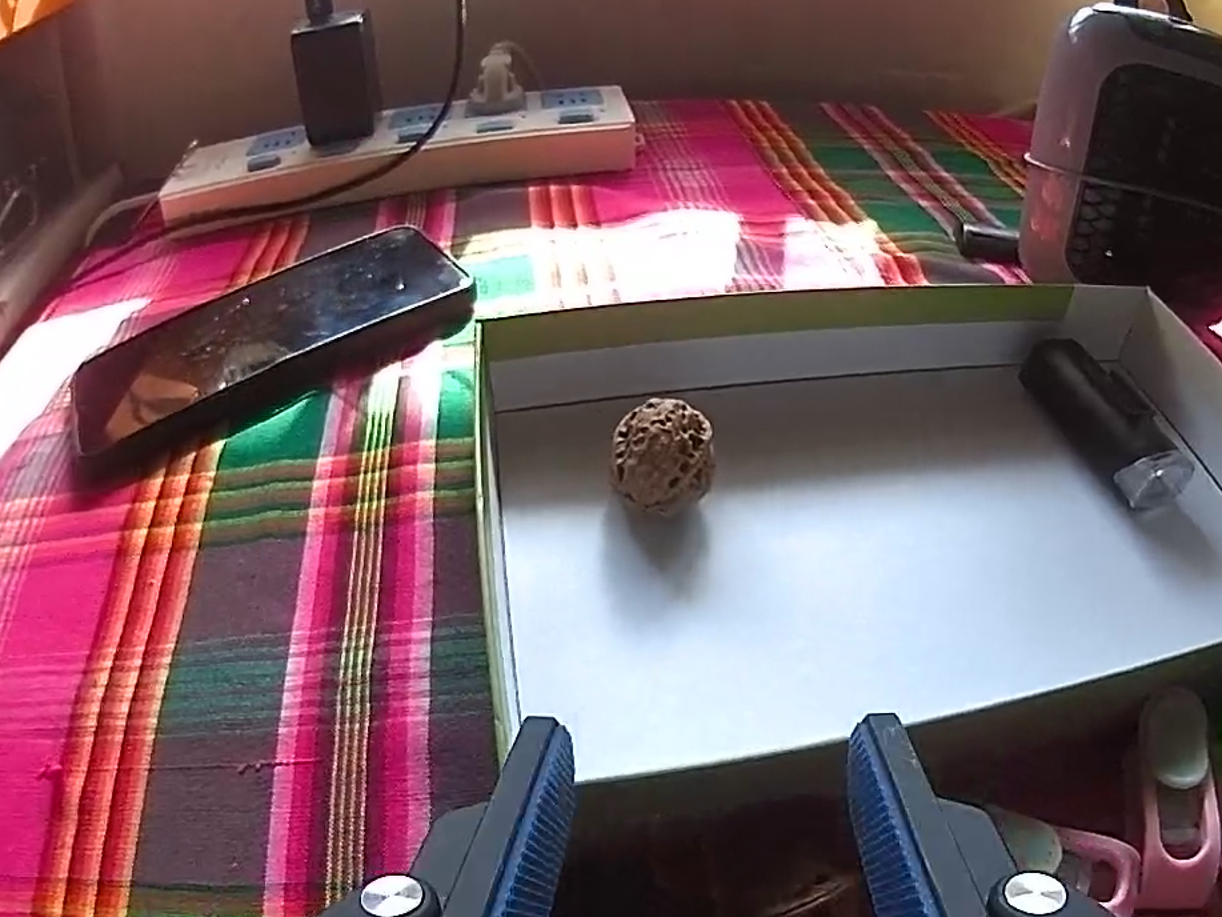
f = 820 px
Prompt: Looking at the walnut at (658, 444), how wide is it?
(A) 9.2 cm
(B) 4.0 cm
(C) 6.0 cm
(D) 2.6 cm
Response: D

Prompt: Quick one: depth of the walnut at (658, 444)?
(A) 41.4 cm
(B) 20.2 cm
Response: B

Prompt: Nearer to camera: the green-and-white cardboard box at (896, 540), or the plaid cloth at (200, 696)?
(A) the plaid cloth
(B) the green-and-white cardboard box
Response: A

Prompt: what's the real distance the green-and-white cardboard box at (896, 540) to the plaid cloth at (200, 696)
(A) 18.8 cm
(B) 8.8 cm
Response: A

